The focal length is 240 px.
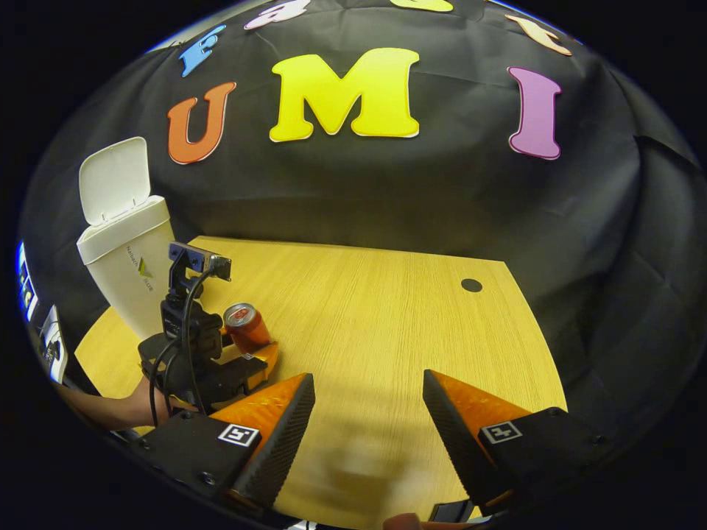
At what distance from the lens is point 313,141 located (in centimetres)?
48.1

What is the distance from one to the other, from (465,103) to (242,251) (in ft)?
2.47

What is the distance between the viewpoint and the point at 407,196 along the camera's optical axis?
527mm

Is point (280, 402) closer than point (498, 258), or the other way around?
point (280, 402)

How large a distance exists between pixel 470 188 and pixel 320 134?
1.225ft

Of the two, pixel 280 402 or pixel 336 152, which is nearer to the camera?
pixel 280 402

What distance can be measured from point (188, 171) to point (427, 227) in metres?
0.75

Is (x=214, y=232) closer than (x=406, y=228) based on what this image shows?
No

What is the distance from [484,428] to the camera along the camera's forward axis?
0.209 ft

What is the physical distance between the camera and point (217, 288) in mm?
522

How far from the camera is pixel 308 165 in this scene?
52.0 centimetres

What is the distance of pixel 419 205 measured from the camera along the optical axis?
53.6 cm

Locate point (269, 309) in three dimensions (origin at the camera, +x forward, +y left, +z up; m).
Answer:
(0.461, 0.174, -0.103)

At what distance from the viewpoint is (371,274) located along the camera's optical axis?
567mm

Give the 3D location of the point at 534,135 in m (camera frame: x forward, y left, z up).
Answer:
(0.333, -0.397, 0.339)

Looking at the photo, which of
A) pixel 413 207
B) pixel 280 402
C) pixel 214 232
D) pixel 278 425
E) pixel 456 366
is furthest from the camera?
pixel 214 232

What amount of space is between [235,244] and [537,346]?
34.97 inches

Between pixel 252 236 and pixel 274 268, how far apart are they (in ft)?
0.62

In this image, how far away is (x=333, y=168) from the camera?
1.691 feet

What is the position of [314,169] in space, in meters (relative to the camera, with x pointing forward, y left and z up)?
(0.525, 0.096, 0.261)

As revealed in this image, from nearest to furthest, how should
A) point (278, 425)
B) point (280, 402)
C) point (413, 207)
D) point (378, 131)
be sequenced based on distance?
point (278, 425), point (280, 402), point (378, 131), point (413, 207)

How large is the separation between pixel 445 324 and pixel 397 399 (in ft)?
0.64

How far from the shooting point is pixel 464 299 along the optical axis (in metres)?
0.47
